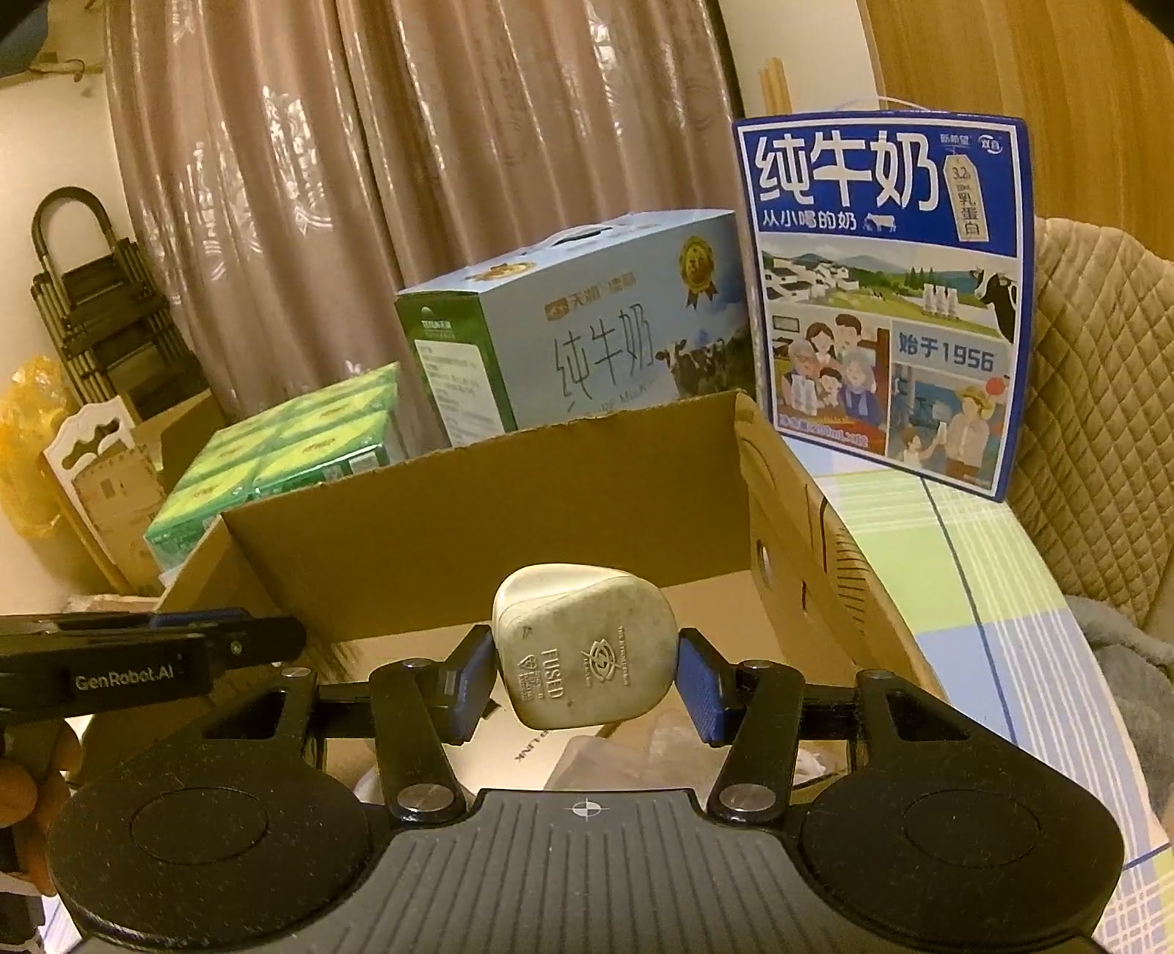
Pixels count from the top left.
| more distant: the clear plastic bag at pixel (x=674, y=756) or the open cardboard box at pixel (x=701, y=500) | the open cardboard box |
